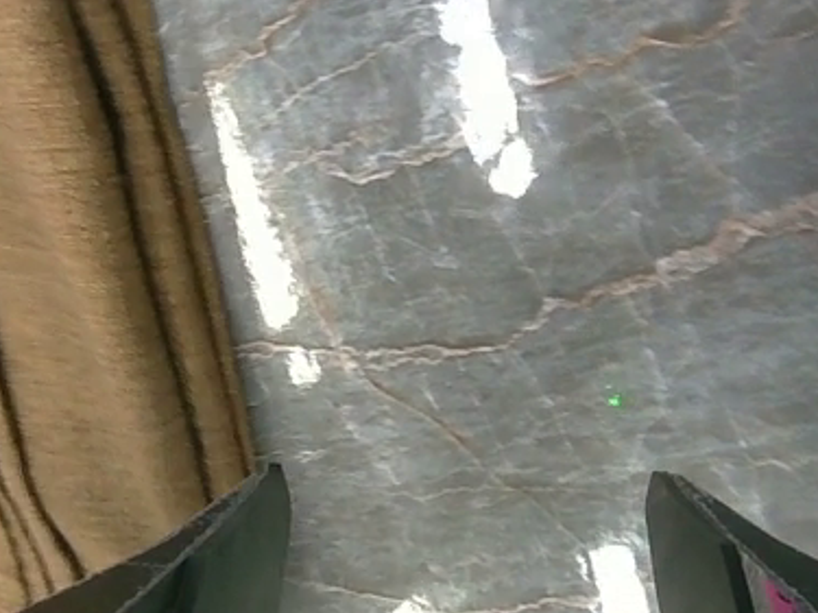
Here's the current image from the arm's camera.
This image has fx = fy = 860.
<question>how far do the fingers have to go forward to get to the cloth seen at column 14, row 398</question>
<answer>approximately 0.059 m</answer>
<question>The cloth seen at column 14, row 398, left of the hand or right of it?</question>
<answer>left</answer>
